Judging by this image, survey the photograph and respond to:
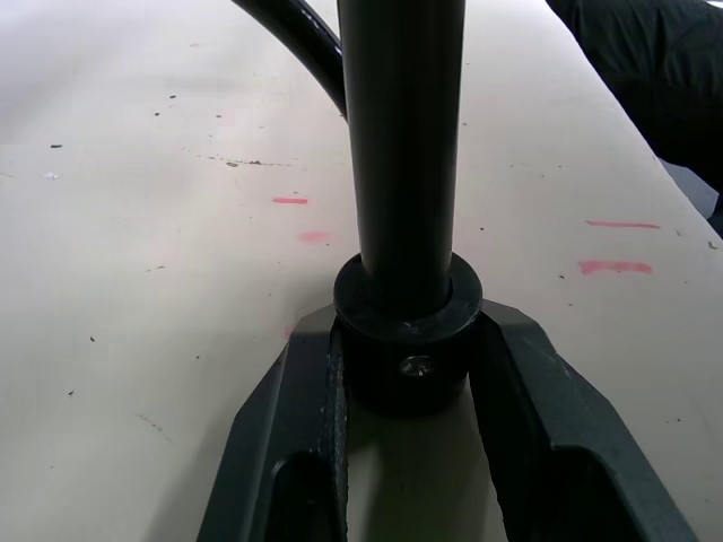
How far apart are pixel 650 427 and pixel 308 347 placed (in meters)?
0.07

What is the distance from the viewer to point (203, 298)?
11.1 cm

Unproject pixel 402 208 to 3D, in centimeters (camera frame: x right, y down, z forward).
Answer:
(0.6, -1.0, 6.7)

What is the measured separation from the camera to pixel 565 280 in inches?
4.67

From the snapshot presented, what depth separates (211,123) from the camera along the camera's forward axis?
6.65 inches

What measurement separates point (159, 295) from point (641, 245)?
0.445 ft

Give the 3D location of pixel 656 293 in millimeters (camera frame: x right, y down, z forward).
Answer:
(79, 5, 117)

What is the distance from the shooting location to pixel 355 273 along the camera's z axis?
3.38 inches

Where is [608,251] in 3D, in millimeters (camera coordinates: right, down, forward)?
(72, -6, 128)

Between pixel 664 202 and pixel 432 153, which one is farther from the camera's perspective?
pixel 664 202

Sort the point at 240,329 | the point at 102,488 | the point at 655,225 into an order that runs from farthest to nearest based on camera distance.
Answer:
the point at 655,225 > the point at 240,329 > the point at 102,488

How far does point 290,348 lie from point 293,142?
0.11 meters

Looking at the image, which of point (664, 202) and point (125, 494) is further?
point (664, 202)

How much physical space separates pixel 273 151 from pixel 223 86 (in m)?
0.06

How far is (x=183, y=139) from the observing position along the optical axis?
0.531 feet

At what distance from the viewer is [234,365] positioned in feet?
0.32

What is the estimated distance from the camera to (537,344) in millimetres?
71

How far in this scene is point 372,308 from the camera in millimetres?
80

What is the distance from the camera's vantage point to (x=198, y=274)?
117 millimetres

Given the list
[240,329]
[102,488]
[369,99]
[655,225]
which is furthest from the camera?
[655,225]

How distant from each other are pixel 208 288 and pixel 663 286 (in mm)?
121

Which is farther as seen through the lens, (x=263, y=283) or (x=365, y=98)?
(x=263, y=283)
